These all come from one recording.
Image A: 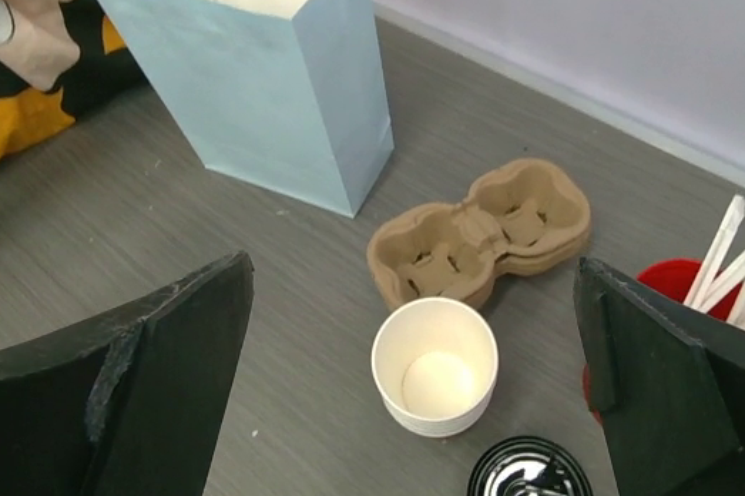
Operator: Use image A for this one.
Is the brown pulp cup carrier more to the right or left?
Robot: right
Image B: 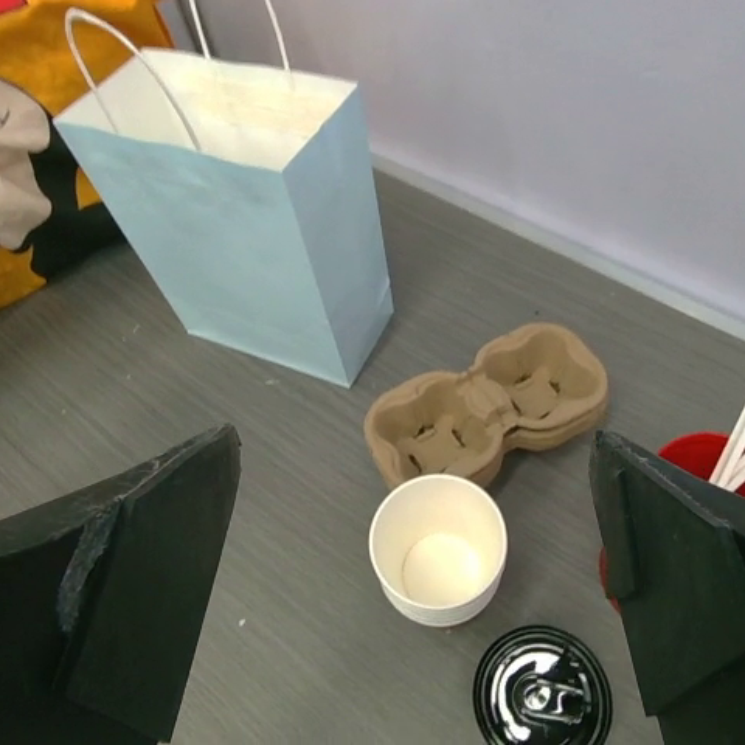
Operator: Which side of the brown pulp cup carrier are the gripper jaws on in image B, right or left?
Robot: left
